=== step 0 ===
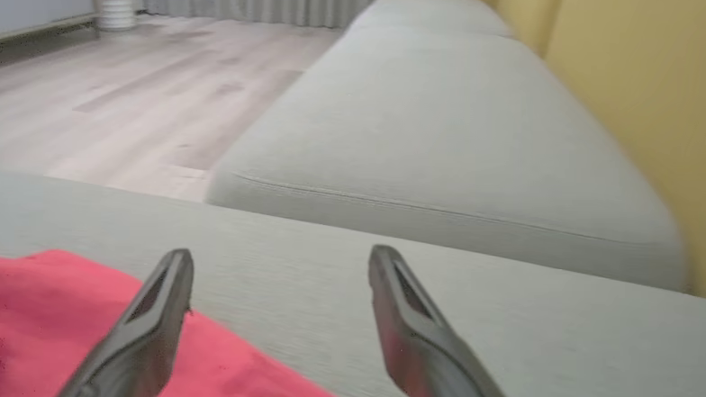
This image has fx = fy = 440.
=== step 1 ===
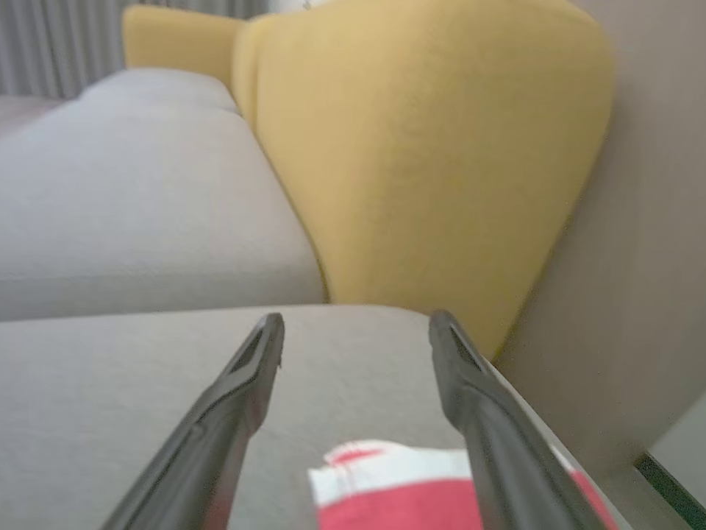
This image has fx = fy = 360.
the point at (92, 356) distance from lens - 24.3 cm
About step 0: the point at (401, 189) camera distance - 51.9 cm
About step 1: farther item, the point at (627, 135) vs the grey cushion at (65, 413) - the point at (627, 135)
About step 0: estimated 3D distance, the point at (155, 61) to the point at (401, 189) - 220.3 cm
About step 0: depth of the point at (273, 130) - 61.3 cm
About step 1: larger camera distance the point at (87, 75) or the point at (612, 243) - the point at (87, 75)
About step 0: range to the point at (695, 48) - 64.0 cm
